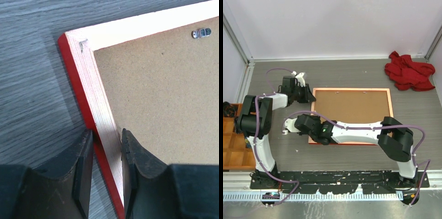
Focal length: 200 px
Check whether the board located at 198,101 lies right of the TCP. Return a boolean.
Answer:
True
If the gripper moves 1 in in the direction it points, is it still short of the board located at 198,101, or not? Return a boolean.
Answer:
True
